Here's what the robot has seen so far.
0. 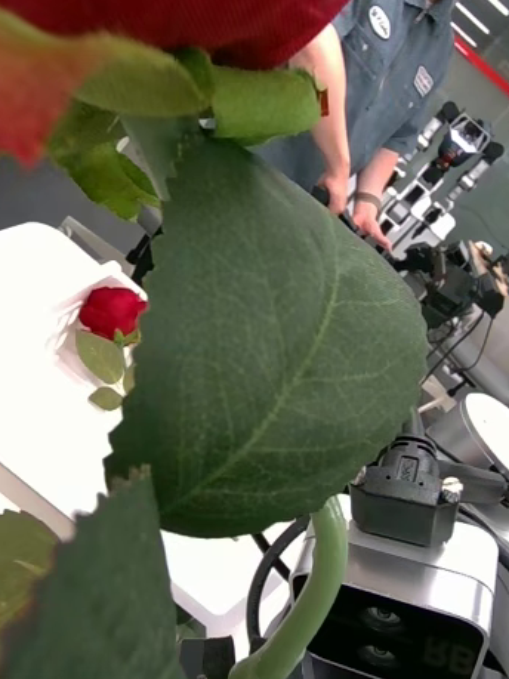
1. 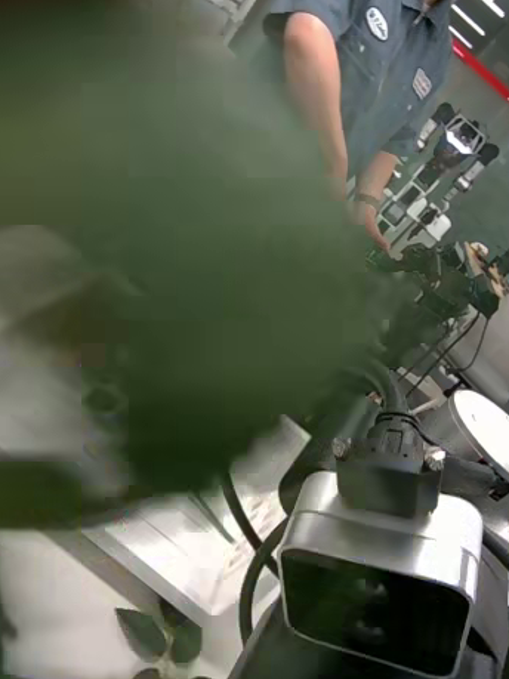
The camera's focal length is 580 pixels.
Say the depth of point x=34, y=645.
46.0 cm

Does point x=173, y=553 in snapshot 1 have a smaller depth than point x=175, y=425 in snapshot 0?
nope

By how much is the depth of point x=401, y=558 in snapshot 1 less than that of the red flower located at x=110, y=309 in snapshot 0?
55.5 cm

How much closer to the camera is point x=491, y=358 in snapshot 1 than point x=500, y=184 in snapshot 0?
65.4 cm

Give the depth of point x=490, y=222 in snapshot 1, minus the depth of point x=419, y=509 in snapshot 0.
396.0 cm

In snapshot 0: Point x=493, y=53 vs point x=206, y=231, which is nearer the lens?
point x=206, y=231

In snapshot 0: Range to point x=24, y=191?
246.3 cm

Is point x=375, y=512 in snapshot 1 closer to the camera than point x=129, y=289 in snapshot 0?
yep

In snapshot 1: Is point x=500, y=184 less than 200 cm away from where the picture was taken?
nope

